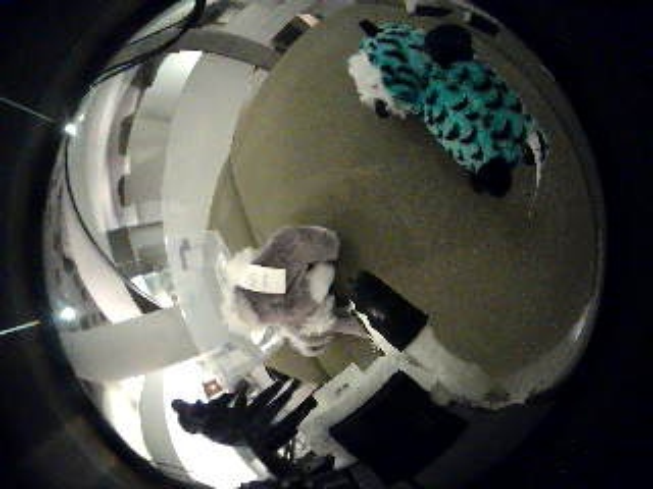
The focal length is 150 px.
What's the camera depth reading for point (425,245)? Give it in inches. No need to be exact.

5

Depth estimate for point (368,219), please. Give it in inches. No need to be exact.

6

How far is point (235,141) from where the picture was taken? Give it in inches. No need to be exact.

13

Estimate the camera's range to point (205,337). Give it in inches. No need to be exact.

9

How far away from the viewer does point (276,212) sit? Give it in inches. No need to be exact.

10

